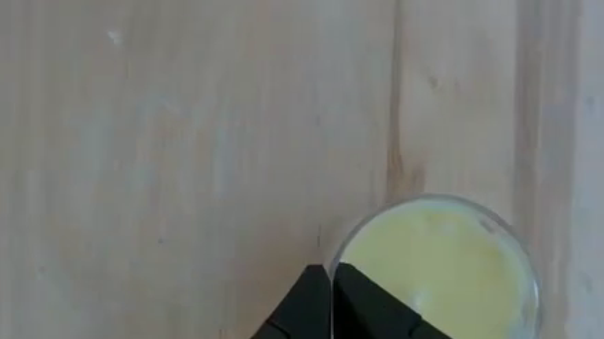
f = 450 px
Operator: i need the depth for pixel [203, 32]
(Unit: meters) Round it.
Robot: 0.15
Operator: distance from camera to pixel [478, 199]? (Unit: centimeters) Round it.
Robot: 16
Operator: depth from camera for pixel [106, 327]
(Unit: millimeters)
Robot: 134
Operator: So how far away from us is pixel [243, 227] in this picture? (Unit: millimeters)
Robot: 145
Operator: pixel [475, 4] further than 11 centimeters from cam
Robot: yes
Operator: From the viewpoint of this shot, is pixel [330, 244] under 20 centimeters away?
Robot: yes
